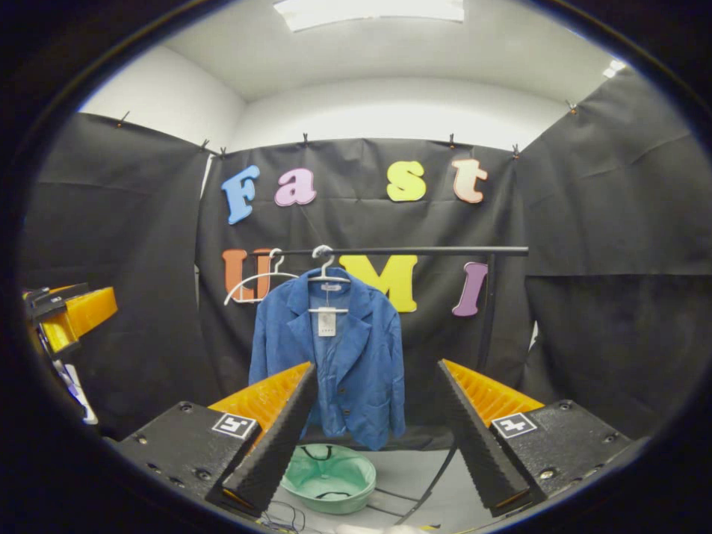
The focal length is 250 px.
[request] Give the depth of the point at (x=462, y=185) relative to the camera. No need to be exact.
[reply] Roughly 114 centimetres.
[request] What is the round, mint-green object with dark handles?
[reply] A laundry basket
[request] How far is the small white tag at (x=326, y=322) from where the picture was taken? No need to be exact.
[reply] Roughly 69 centimetres.
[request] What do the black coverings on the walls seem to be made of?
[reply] Black fabric
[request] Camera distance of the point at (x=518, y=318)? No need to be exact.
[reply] Roughly 100 centimetres.
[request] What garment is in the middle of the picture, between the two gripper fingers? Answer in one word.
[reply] Jacket
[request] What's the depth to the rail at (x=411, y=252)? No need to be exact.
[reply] Roughly 51 centimetres.
